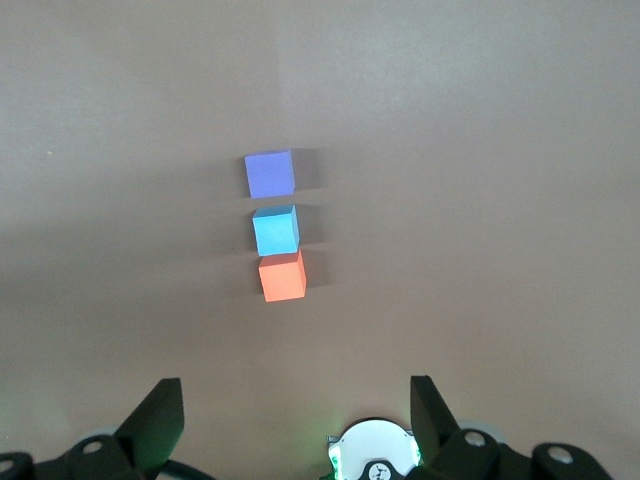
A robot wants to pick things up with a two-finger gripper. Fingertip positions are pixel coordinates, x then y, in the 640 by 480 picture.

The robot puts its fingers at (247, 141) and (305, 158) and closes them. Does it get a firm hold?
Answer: No

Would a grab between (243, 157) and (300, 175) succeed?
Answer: Yes

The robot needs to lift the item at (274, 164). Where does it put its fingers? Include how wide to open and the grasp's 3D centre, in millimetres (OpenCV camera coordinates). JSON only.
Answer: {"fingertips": [[244, 175], [299, 169]], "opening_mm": 82, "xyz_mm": [-74, -103, 573]}

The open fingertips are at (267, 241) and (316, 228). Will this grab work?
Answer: No

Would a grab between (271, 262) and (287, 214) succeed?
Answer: No

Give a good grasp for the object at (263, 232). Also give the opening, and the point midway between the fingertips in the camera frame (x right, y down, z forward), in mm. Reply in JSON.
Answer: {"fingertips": [[253, 231], [302, 225]], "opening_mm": 78, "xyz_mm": [-70, -20, 604]}

